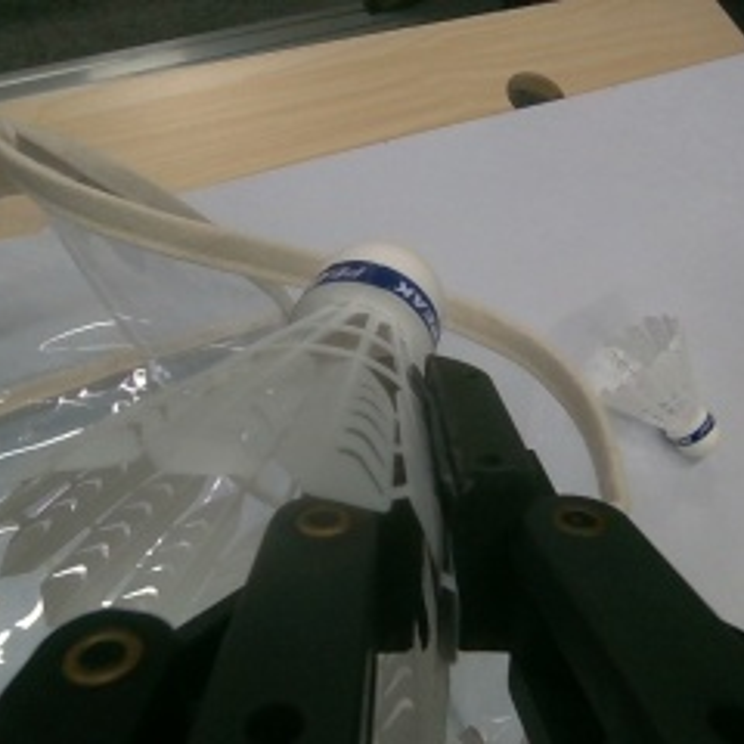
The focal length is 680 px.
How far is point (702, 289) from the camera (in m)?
0.440
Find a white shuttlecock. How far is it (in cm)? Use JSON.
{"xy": [640, 373], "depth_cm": 34.6}
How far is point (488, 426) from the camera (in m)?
0.090
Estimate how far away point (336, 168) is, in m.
0.405
